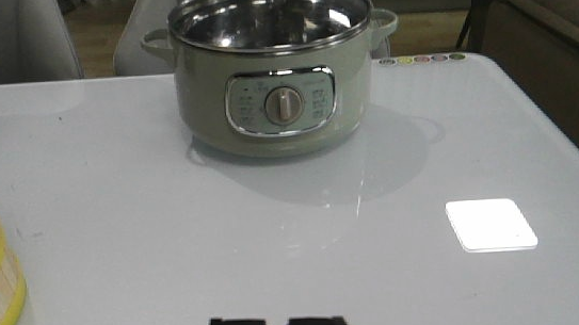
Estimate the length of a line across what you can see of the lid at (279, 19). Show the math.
Actual size: about 23.3 cm
Edges: (168, 28), (369, 12)
Apparent size = sqrt((369 - 168)^2 + (28 - 12)^2) = 202 px
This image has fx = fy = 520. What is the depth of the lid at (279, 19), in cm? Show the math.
Distance = focal length * actual size / apparent size = 520 * 23.3 / 202 = 60.0 cm
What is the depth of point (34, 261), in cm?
51.8
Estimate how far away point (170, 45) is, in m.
0.61
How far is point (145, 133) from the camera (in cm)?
71.5
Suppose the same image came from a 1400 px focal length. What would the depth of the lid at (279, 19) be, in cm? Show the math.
Distance = focal length * actual size / apparent size = 1400 * 23.3 / 202 = 161.5 cm
